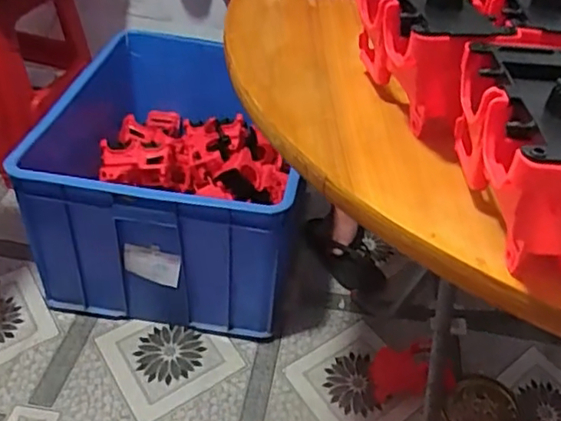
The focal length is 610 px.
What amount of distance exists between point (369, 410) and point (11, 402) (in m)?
0.629

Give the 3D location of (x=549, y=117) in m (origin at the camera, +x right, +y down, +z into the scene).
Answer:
(0.147, -0.051, 0.323)

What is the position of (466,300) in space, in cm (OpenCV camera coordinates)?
(35.9, 17.3, 115.3)

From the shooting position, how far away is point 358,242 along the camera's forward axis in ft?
4.703

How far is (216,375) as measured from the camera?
114.8 centimetres

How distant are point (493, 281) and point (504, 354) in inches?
38.34

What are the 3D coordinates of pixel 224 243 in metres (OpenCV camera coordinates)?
(-0.097, 0.057, 1.067)

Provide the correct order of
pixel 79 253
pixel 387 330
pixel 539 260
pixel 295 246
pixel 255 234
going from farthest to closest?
pixel 295 246, pixel 387 330, pixel 79 253, pixel 255 234, pixel 539 260

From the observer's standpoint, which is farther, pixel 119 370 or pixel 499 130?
pixel 119 370

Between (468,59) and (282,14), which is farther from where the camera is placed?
(282,14)

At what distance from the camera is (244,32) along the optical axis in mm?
700

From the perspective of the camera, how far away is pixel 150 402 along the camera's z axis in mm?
1104

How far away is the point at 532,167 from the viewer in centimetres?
29.1

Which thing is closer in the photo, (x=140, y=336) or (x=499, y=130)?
(x=499, y=130)

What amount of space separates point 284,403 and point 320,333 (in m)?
0.175

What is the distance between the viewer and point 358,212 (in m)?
0.416

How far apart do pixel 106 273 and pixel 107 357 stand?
0.517 feet

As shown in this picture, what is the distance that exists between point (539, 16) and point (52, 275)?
103.4cm

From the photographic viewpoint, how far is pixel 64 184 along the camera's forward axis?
1.038 meters

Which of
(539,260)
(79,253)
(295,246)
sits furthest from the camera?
(295,246)

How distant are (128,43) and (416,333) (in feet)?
3.099

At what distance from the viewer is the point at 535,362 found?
1211 mm

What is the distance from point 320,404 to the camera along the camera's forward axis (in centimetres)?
112.1
